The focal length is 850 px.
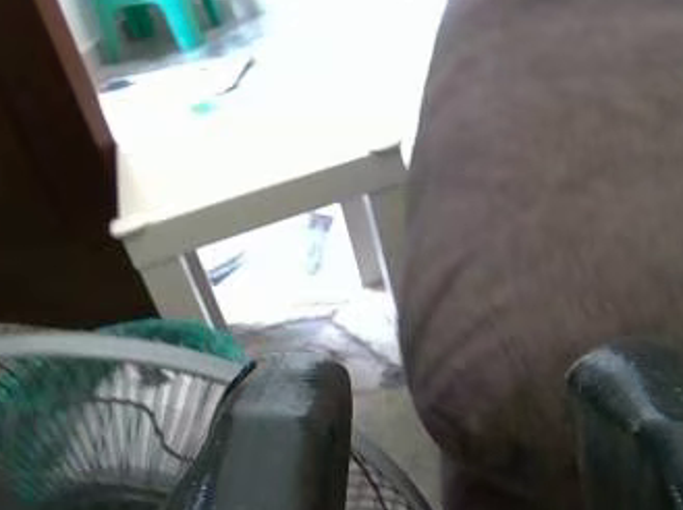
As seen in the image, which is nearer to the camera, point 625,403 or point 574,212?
point 625,403

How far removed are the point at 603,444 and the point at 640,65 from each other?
1.141 feet

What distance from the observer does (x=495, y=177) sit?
339mm

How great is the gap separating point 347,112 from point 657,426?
1020 millimetres

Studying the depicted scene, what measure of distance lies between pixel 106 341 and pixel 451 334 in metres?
0.130

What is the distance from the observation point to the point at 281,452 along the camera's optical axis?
7.0cm

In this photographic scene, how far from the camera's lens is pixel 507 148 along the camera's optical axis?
35.5cm

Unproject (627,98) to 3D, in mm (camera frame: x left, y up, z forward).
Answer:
(-123, 67, 362)

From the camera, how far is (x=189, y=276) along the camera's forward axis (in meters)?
0.989

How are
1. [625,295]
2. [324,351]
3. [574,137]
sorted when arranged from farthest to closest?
[324,351], [574,137], [625,295]

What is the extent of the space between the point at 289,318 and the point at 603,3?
85.0cm

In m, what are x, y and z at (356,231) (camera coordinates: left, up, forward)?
(-0.024, 0.036, 1.324)

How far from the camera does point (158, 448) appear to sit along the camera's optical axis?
386mm

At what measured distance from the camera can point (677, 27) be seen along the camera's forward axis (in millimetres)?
459

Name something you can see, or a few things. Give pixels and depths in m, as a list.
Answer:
- armrest (669,253): 0.270 m

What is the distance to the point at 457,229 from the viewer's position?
1.072 ft

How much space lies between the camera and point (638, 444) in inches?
2.90

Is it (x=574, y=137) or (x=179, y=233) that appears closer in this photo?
(x=574, y=137)
